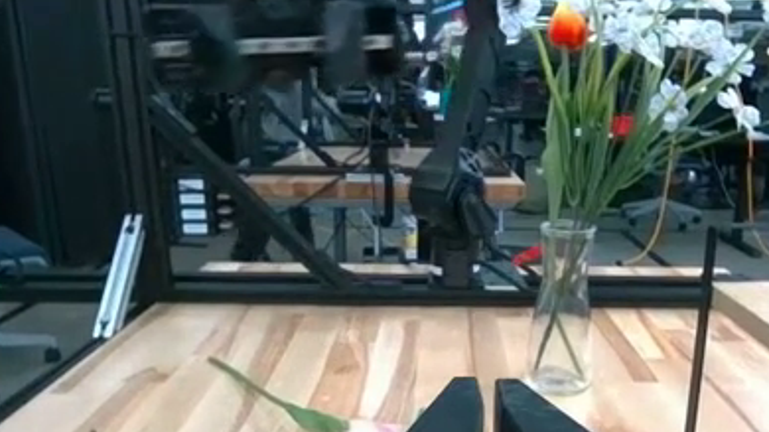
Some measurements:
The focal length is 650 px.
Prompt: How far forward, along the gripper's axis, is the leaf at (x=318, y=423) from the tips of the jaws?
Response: ~324mm

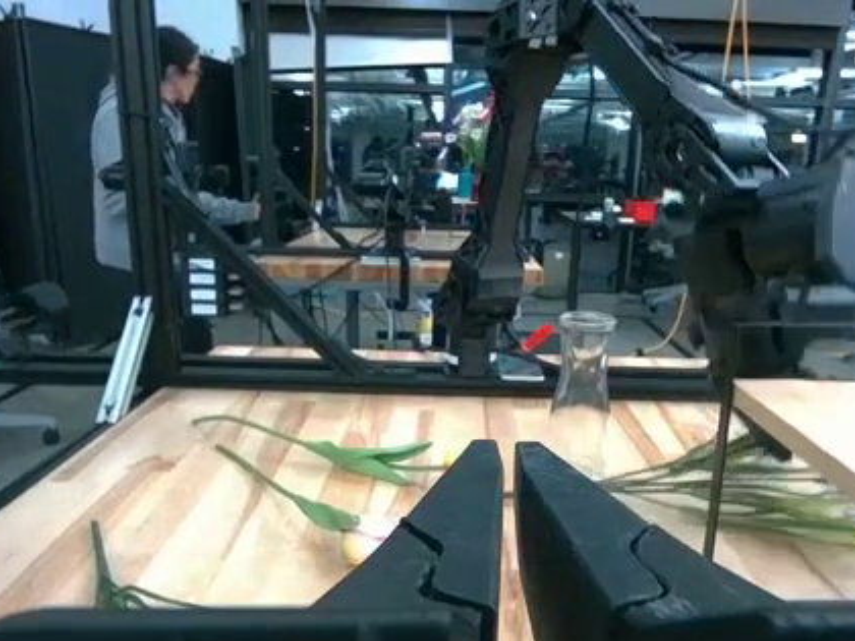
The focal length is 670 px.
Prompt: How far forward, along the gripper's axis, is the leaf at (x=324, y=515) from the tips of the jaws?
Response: ~319mm

